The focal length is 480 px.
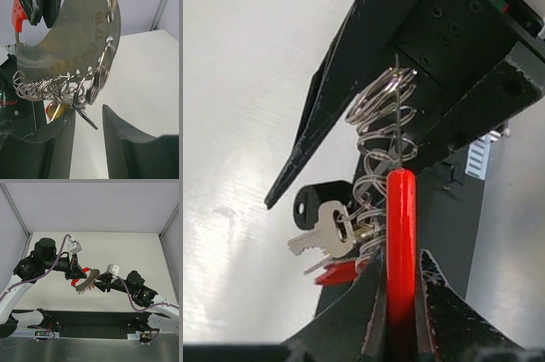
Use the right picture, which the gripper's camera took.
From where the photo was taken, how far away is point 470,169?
61.1 cm

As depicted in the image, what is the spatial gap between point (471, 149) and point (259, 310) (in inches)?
12.91

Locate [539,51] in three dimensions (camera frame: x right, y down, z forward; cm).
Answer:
(6.7, -4.9, 18.0)

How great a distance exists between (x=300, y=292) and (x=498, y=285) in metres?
0.24

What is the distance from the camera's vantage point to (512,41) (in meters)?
0.18

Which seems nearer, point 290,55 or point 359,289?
point 359,289

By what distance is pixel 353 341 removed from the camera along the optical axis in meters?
0.08

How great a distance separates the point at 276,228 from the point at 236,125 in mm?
119

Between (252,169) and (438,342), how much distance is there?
0.47 metres

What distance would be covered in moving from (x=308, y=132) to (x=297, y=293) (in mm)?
316

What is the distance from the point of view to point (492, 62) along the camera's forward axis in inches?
7.57

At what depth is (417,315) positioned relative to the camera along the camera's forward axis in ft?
0.30

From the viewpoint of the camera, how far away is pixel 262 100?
0.55m

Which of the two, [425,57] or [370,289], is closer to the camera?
[370,289]

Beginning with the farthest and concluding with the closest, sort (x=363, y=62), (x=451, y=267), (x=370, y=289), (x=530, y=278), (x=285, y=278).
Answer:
(x=530, y=278)
(x=451, y=267)
(x=285, y=278)
(x=363, y=62)
(x=370, y=289)

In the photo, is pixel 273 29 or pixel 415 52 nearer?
pixel 415 52

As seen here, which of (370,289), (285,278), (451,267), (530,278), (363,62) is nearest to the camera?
(370,289)

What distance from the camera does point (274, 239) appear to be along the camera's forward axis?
0.51 meters

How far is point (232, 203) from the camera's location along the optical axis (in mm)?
503

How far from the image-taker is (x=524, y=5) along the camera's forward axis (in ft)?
0.60

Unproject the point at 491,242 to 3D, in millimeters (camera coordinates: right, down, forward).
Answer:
(159, 76, 591)

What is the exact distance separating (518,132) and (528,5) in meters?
0.50

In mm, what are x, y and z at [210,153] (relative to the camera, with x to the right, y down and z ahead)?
(-156, -28, 512)
